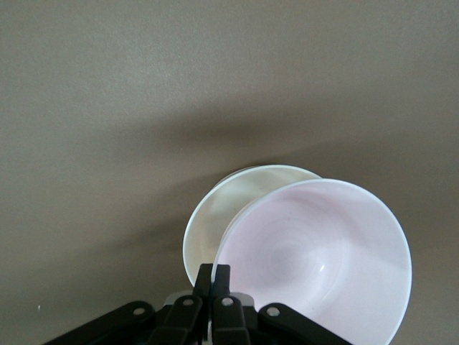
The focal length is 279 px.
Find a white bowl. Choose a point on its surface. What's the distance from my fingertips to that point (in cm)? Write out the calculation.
Where the fingertips would meet: at (214, 280), depth ≈ 16.4 cm
White bowl: at (230, 205), depth ≈ 21.5 cm
Ahead = object depth − fingertip depth = 21.5 − 16.4 = 5.1 cm
Right of the fingertips ≈ 0.9 cm
Down from the fingertips ≈ -3.9 cm
Total distance = √(ahead² + right² + down²) = √(5.1² + 0.9² + (-3.9)²) = 6.5 cm
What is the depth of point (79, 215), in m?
0.21
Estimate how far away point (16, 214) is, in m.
0.21
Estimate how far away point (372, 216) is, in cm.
16.6
